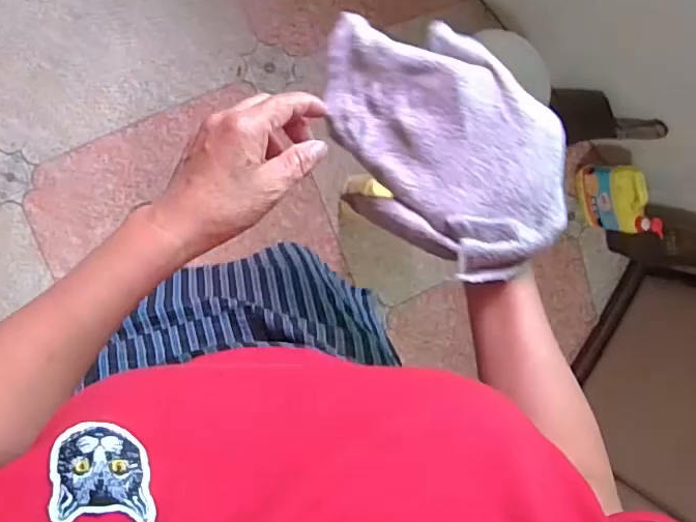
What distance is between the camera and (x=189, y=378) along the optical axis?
0.27 meters

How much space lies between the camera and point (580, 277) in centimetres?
157.1

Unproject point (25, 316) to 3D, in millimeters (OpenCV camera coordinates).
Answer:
(-182, 34, 332)

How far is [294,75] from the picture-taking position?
1289 millimetres

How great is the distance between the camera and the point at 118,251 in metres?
0.35

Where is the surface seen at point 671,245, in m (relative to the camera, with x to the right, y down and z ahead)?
(0.765, -0.022, 1.370)

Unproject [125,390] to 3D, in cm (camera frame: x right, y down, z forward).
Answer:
(-9.5, 5.8, 26.2)

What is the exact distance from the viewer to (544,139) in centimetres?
50.3

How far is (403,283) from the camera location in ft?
4.74

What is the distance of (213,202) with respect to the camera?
1.203 ft

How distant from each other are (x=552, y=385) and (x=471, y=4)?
1.18 metres

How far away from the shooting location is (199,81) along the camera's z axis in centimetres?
124.0

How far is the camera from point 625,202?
1.36 meters
